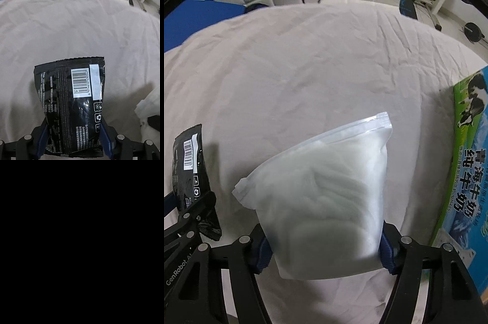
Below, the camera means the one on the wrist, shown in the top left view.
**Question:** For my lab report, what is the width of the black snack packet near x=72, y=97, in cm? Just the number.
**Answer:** 5.8

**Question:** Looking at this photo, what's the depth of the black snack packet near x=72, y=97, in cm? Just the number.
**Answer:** 9.2

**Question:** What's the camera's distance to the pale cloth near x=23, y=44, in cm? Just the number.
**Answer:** 19.5

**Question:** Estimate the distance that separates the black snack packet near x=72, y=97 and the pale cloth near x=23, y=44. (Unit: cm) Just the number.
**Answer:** 19.0

